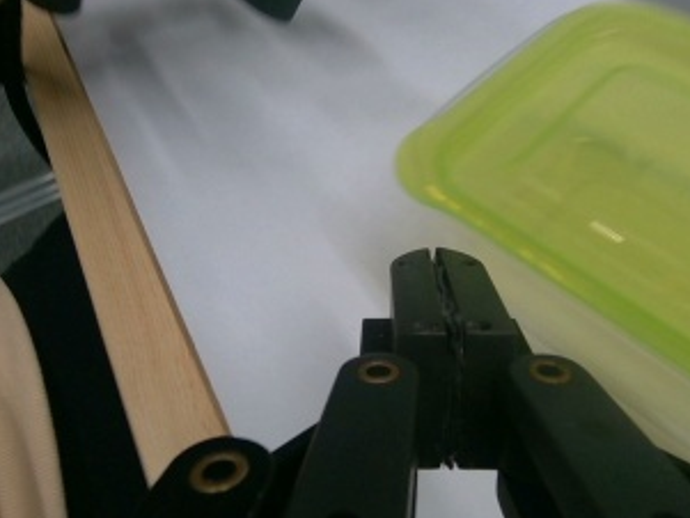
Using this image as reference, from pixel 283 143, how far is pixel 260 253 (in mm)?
56

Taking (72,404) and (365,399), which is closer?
(365,399)

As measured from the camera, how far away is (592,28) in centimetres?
23.3

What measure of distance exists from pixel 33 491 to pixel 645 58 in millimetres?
337

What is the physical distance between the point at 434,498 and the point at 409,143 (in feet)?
0.446

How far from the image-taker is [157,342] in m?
0.183

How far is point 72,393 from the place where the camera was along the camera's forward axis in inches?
10.00

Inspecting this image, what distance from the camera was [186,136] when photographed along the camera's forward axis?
229 mm

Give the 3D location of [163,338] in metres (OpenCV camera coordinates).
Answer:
(-0.064, 0.028, 0.183)

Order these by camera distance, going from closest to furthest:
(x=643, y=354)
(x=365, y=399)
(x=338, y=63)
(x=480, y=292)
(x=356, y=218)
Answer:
(x=365, y=399) < (x=480, y=292) < (x=643, y=354) < (x=356, y=218) < (x=338, y=63)

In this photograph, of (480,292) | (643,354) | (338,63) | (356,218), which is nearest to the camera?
(480,292)

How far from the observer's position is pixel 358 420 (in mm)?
61

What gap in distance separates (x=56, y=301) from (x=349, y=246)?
0.626 ft

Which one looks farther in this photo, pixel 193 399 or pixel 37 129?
pixel 37 129

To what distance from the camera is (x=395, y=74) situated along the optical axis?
234 millimetres

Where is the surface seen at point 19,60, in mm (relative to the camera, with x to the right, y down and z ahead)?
(-182, -112, 298)

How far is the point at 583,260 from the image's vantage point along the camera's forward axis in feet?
0.551

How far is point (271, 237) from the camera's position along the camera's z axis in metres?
0.193

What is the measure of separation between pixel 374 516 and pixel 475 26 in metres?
0.253

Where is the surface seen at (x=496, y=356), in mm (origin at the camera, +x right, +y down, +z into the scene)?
(23, 15, 74)

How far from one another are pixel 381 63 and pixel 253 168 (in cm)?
8.3

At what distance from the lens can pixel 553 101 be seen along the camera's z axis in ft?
0.691
